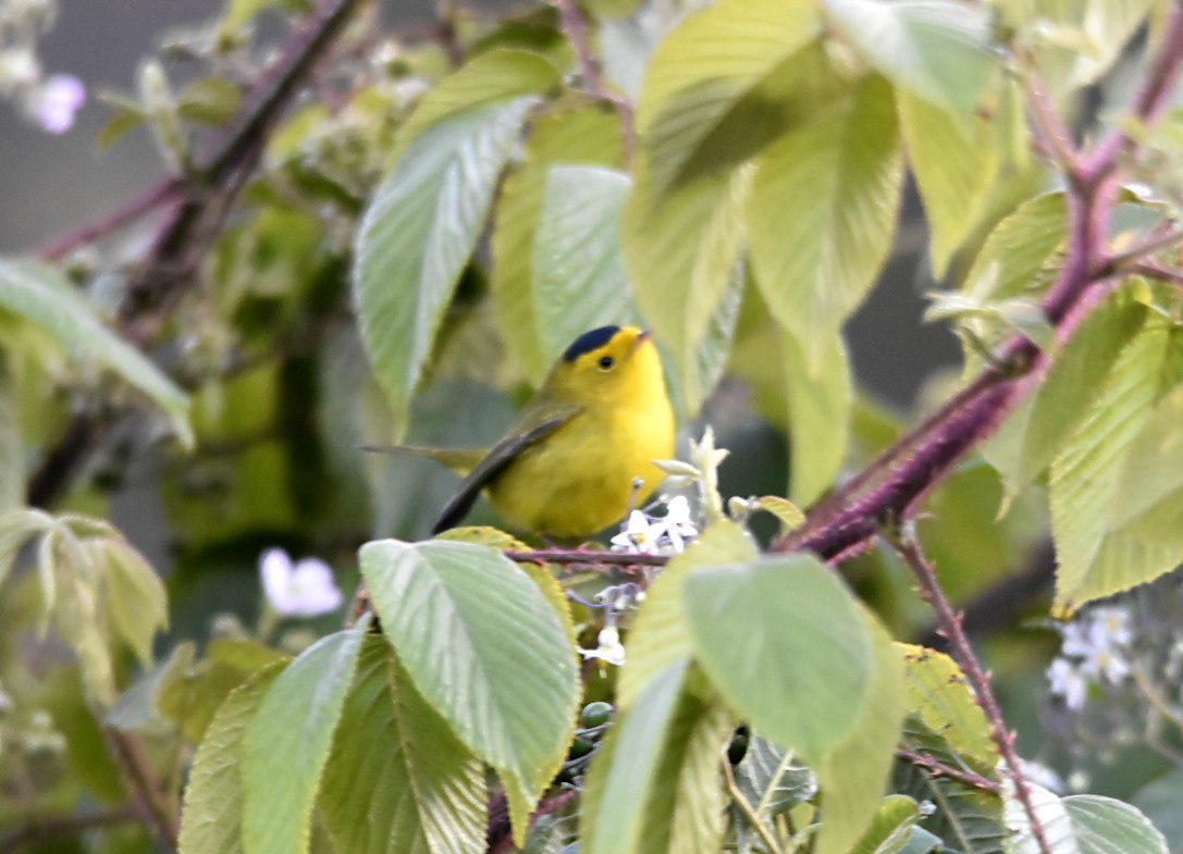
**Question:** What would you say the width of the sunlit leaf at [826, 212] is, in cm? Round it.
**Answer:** 4 cm.

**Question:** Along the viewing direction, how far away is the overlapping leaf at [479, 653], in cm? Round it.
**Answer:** 68 cm.

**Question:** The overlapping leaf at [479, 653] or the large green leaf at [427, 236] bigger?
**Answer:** The large green leaf.

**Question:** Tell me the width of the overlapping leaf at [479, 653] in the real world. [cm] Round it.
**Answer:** 5 cm.

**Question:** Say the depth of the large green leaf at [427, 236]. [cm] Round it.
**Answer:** 88 cm.

